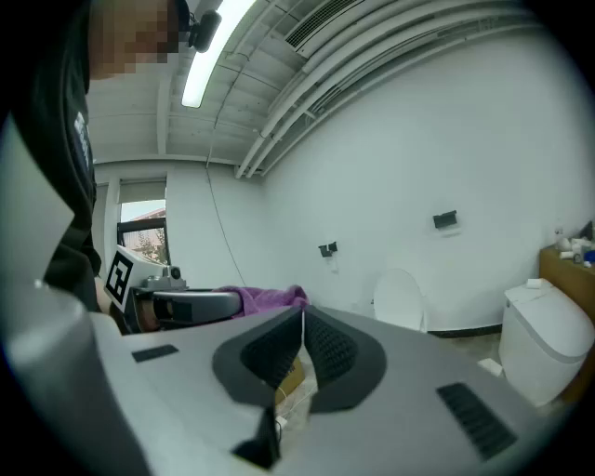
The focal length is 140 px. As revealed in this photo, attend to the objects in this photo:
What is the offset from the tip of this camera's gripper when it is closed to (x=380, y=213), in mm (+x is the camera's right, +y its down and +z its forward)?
(718, -273, 1035)

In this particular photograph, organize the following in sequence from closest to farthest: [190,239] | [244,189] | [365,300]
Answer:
[365,300], [190,239], [244,189]

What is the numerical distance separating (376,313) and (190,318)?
120.5 centimetres

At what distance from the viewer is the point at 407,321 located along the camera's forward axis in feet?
2.49

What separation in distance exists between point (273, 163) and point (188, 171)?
1.34 meters

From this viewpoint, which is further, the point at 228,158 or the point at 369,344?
the point at 228,158

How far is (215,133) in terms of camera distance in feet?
4.88

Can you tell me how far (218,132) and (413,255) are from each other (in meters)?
2.68

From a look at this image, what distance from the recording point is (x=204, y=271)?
156.0 centimetres

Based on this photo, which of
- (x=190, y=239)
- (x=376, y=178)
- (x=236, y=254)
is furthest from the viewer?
(x=236, y=254)

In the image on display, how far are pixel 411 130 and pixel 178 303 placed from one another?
1.58m

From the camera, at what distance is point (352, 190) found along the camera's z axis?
1301 mm

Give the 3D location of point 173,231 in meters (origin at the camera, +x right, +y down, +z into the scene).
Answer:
(-1.622, -0.088, 1.411)

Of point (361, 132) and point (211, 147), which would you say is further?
point (211, 147)

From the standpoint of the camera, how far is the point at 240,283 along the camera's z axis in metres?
1.82

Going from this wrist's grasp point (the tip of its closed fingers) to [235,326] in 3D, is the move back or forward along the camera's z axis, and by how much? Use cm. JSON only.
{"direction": "back", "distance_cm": 4.3}

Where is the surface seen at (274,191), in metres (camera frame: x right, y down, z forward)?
(-0.431, -0.755, 2.203)

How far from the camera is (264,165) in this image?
91.80 inches

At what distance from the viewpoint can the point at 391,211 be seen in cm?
107.0

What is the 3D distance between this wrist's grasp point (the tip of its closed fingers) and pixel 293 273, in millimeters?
2037

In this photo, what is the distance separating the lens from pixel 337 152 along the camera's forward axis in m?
1.34

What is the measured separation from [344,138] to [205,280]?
2.33 m

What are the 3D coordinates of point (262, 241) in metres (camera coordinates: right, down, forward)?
(-0.615, 0.053, 2.187)

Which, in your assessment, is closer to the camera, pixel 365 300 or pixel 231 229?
pixel 365 300

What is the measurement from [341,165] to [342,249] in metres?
0.89

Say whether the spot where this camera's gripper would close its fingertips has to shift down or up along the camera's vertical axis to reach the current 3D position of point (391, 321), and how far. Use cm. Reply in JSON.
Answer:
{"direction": "down", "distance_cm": 56.8}

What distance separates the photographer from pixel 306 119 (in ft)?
4.71
